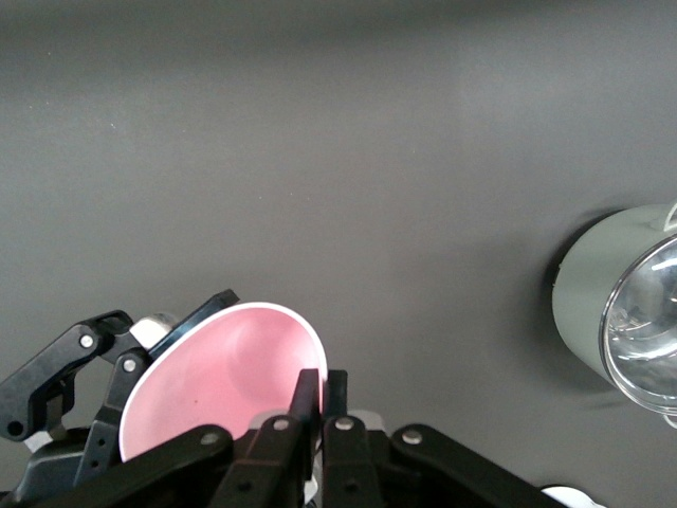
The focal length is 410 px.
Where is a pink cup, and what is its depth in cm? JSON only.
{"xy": [231, 370], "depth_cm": 20.2}
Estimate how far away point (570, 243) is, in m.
0.57
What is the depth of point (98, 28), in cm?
49.5
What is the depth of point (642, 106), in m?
0.53
